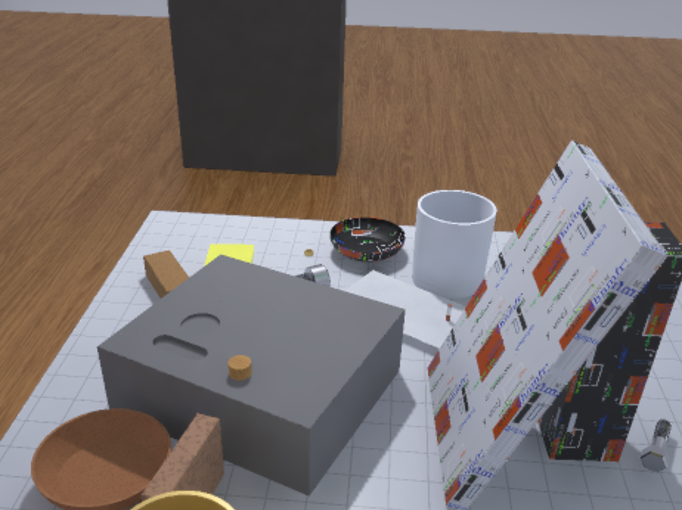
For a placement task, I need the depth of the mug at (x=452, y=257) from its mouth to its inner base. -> ~8.8 cm
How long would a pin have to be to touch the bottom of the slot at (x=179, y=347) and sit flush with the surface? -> ~0.5 cm
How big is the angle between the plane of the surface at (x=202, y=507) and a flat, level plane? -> ~90 degrees
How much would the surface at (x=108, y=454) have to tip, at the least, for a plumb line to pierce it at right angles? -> ~0 degrees
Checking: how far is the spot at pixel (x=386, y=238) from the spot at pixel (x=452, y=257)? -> ~14.4 cm
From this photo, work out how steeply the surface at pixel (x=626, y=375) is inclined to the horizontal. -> ~90 degrees
